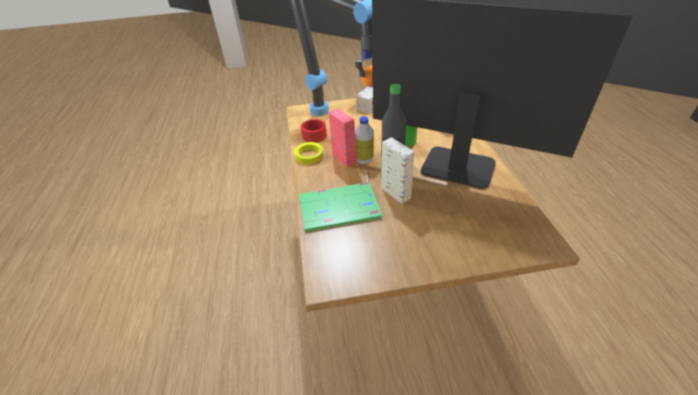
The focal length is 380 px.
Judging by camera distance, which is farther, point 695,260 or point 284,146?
point 284,146

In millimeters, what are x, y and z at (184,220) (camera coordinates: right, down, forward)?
(-892, 123, 2056)

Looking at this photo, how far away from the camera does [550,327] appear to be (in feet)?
4.927

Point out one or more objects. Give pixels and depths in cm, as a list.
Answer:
- box (397, 169): 108.6 cm

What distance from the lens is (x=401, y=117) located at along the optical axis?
43.79 inches

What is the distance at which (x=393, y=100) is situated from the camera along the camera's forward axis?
108.3 cm

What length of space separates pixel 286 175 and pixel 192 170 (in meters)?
0.618

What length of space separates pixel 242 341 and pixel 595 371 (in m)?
1.326

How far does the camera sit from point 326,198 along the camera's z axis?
45.70 inches

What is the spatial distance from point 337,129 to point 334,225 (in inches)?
13.32

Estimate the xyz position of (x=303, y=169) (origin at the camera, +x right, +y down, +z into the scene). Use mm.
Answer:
(-156, -94, 1294)

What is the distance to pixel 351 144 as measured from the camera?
1.248 metres

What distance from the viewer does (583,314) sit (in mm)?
1535

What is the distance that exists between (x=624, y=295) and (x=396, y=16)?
1.478m

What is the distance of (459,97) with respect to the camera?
1.079 m

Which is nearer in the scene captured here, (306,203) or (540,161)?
(306,203)

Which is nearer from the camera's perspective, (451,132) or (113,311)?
(451,132)

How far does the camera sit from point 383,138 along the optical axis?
45.65 inches
